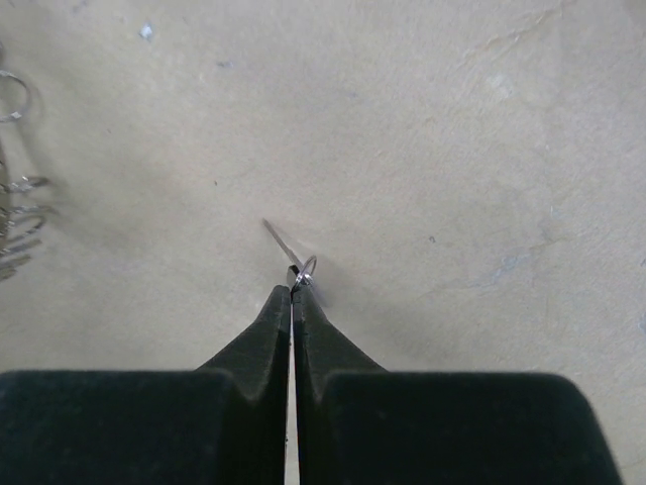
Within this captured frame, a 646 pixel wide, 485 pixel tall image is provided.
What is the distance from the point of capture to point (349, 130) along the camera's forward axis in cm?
19.0

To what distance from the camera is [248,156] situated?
0.192 meters

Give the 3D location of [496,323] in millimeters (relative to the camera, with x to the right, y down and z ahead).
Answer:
(79, 37, 204)

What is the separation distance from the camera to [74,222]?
0.646ft

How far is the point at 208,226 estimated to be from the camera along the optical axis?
0.197 meters

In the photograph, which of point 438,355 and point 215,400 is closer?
point 215,400

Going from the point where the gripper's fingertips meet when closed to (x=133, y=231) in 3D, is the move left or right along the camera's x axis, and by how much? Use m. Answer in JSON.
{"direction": "left", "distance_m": 0.077}

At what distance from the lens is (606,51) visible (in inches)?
7.24

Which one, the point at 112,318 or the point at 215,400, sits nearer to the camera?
the point at 215,400

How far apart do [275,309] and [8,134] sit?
164 millimetres

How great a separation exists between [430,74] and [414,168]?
0.127 feet

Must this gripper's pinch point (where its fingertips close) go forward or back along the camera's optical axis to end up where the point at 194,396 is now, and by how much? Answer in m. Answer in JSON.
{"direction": "back", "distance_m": 0.116}

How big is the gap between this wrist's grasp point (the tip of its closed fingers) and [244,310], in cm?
6.2

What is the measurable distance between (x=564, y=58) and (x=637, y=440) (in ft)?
0.585

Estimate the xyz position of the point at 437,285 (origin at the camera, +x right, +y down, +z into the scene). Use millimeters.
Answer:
(51, 19, 201)

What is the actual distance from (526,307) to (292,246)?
0.359 ft

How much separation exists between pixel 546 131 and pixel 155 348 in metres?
0.201

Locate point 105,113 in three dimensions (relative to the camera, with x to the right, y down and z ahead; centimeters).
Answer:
(-9.6, -5.7, 18.8)

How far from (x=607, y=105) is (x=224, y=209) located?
0.167 m

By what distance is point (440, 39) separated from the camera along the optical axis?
18.3 centimetres

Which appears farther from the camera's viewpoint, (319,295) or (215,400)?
(319,295)

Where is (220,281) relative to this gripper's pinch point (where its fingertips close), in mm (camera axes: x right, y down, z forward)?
(-37, 0, 52)

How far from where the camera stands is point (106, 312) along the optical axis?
0.205 meters

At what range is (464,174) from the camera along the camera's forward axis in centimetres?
19.3

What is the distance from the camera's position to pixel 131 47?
18.4 cm
